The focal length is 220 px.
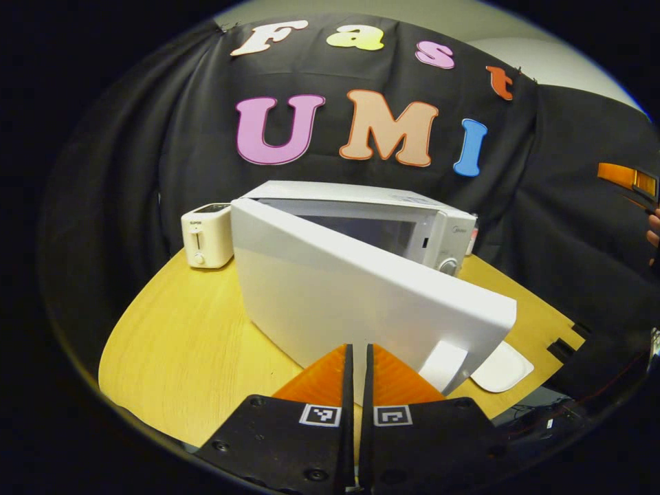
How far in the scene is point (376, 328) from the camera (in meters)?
0.146

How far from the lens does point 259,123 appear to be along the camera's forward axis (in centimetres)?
59.8

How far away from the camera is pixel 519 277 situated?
74.8 cm

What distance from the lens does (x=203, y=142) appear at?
1.933 ft

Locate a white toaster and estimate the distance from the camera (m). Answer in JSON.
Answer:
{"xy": [207, 236], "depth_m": 0.490}

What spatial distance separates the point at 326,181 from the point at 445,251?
19.76 inches

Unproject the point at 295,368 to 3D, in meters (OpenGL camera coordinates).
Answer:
(-0.058, -0.201, -0.280)

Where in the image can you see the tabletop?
(179, 344)

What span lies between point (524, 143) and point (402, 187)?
0.686 meters

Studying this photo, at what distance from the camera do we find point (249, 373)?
0.253 meters

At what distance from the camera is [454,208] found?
347mm

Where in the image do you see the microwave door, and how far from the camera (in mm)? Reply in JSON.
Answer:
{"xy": [364, 302], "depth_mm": 147}

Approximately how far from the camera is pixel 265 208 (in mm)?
230

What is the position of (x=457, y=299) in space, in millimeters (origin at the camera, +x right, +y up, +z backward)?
(69, -33, -103)

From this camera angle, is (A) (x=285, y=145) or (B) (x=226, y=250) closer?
(B) (x=226, y=250)

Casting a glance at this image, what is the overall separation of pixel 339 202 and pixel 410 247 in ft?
0.563

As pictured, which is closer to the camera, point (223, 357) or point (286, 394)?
point (286, 394)

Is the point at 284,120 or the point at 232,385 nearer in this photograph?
the point at 232,385

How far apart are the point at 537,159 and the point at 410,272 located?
1.061 metres

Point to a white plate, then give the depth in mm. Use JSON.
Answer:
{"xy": [502, 368], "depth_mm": 234}

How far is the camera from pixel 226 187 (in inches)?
26.84
